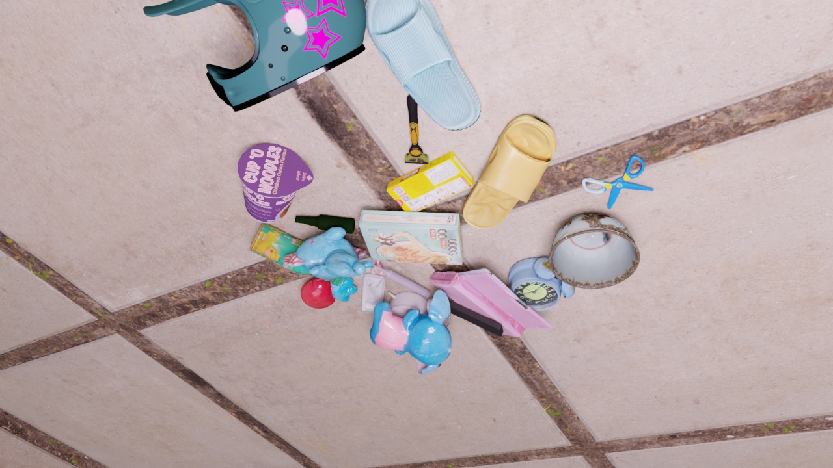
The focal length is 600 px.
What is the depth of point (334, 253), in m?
1.140
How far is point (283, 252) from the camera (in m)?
1.259
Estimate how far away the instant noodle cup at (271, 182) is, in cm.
113.8
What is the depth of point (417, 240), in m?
1.175
